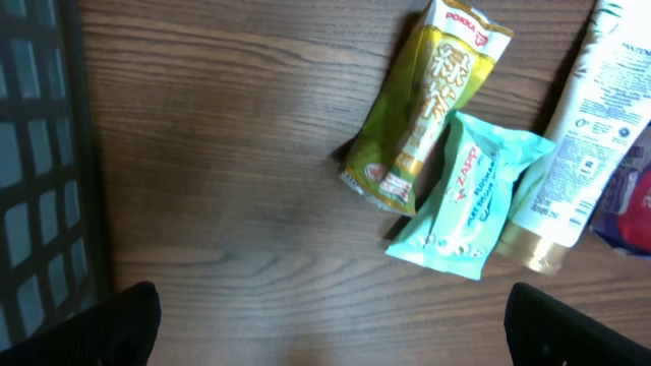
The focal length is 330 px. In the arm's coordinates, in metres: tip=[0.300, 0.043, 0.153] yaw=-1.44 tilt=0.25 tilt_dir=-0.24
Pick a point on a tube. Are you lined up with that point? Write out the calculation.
Tube: pixel (602, 115)
Spot straight below the gripper: (306, 182)
Gap right in the image ≈ 0.202 m
Gap up in the image ≈ 0.052 m
Image right, in the arm's axes = (cos(yaw), sin(yaw)) = (cos(-1.44), sin(-1.44)) = (0.130, -0.991)
Image up, in the arm's axes = (-sin(yaw), cos(yaw)) = (0.991, 0.130)
Move = gap right × image right + gap up × image up = 0.202 × (0.130, -0.991) + 0.052 × (0.991, 0.130) = (0.078, -0.193) m
Target = tip + move = (0.300, 0.043) + (0.078, -0.193) = (0.378, -0.150) m
Length of the move = √(0.078² + (-0.193)²) = 0.208 m
Lined up (within 0.02 m)? 0.208 ≥ 0.02, so no
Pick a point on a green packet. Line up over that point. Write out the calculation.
Green packet: pixel (446, 240)
Spot straight below the gripper: (306, 182)
Gap right in the image ≈ 0.102 m
Gap up in the image ≈ -0.040 m
Image right, in the arm's axes = (cos(yaw), sin(yaw)) = (cos(-1.44), sin(-1.44)) = (0.130, -0.991)
Image up, in the arm's axes = (-sin(yaw), cos(yaw)) = (0.991, 0.130)
Move = gap right × image right + gap up × image up = 0.102 × (0.130, -0.991) + (-0.040) × (0.991, 0.130) = (-0.026, -0.106) m
Target = tip + move = (0.300, 0.043) + (-0.026, -0.106) = (0.274, -0.063) m
Length of the move = √((-0.026)² + (-0.106)²) = 0.109 m
Lined up before the move (within 0.02 m)? 0.109 ≥ 0.02, so no
